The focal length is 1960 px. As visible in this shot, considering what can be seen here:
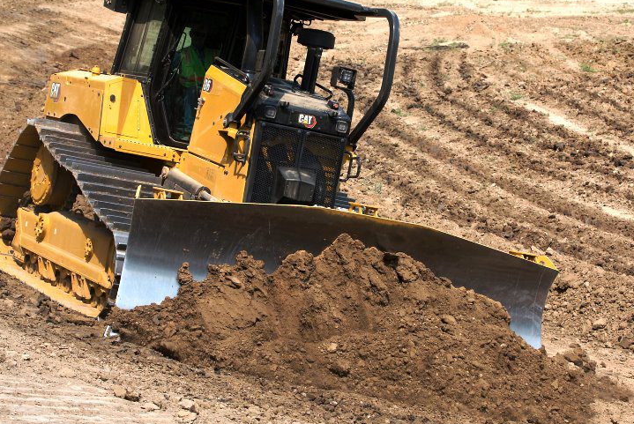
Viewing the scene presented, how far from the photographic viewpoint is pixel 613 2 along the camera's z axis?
51441 mm

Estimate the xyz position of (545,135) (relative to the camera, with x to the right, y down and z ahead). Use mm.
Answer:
(3522, -1184, 30366)

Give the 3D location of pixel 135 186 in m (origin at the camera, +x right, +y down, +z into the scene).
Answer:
(-1.53, -0.22, 16.51)

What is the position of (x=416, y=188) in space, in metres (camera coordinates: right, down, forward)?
(1.43, -0.34, 28.14)

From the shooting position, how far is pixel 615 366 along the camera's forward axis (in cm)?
1768

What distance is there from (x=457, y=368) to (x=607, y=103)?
18441mm

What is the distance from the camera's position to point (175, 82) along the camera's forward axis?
1736 cm

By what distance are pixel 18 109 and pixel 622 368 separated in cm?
1683

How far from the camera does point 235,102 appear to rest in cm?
1538

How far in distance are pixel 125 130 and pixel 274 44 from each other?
3.75m

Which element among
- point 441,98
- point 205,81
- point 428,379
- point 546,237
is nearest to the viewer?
point 428,379

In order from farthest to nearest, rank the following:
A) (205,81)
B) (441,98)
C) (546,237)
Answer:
(441,98) → (546,237) → (205,81)

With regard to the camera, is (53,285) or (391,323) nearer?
(391,323)

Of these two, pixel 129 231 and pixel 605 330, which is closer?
pixel 129 231

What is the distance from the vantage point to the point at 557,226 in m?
25.0

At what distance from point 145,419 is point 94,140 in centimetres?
765

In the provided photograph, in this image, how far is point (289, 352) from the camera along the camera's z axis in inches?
536

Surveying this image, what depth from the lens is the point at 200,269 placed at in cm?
1428

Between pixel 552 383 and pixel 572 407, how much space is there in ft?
1.06

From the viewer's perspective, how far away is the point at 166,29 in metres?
17.3

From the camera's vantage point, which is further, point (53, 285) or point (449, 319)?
point (53, 285)

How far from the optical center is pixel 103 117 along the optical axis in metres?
17.7

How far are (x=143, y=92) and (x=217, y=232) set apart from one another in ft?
11.7
